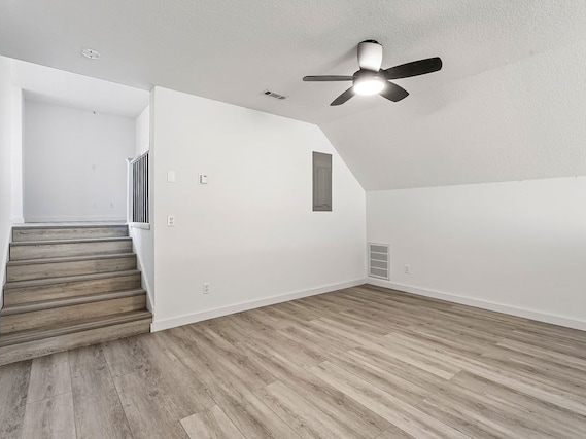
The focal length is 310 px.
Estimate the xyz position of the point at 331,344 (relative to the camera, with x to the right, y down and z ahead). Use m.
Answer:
(0.37, 1.21, 2.97)

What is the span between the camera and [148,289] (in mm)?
3590

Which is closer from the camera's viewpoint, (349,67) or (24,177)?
(349,67)

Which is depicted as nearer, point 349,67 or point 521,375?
point 521,375

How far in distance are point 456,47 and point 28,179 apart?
274 inches

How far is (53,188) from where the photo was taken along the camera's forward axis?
5.96 m

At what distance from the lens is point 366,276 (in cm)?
559

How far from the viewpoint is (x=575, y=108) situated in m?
2.76

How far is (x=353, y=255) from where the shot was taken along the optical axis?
17.8 feet

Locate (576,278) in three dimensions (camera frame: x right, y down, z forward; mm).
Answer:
(3113, 645, 3263)

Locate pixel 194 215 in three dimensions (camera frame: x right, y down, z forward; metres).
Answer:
(-1.17, -0.05, 3.73)

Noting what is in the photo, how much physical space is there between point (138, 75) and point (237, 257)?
2309mm

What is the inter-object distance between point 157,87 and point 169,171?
918 mm

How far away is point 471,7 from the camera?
6.76 ft

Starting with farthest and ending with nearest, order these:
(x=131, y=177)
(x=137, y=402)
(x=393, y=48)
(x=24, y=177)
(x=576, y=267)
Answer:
(x=24, y=177) → (x=131, y=177) → (x=576, y=267) → (x=393, y=48) → (x=137, y=402)

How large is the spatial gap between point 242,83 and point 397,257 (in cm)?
355

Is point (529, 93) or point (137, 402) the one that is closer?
point (137, 402)

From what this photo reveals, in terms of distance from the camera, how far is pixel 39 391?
229cm

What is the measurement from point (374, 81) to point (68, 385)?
10.9 feet

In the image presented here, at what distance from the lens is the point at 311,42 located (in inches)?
101

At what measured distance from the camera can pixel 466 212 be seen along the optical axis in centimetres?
423

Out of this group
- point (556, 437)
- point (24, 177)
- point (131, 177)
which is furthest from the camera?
point (24, 177)

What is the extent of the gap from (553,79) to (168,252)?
13.6 feet
